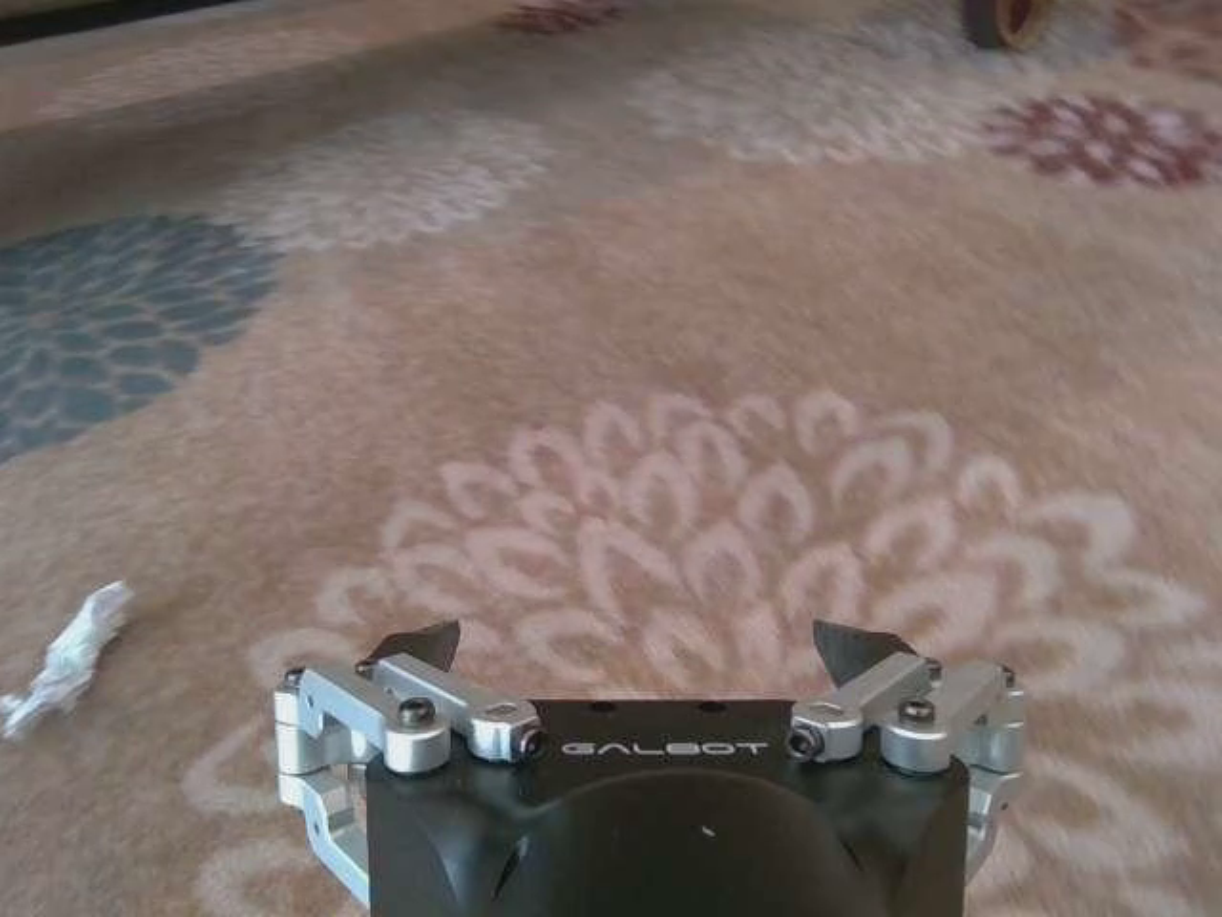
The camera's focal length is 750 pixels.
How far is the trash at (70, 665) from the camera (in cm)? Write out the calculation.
Actual size ≈ 2.5 cm
Edges: (49, 646), (89, 681)
Size in pixels = √((89 − 49)² + (681 − 646)²) = 53 px
Depth = focal length × actual size ÷ size in pixels = 750 × 2.5 ÷ 53 = 35.4 cm
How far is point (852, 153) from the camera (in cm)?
68.6
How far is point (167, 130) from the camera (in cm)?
90.8
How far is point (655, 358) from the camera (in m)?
0.49
